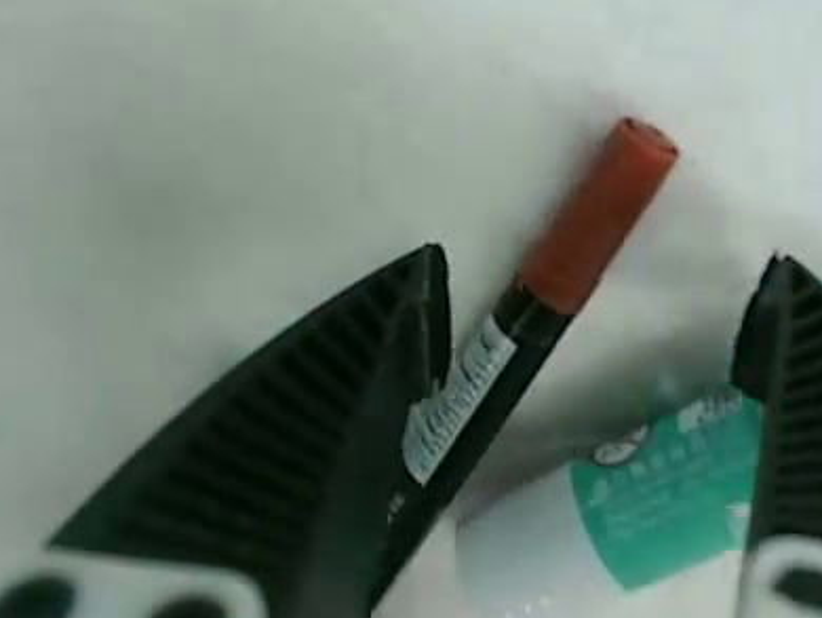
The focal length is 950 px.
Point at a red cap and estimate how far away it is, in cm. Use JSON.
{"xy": [565, 264], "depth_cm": 14.4}
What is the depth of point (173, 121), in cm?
14.3
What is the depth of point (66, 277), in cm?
15.6
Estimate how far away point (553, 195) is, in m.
0.146
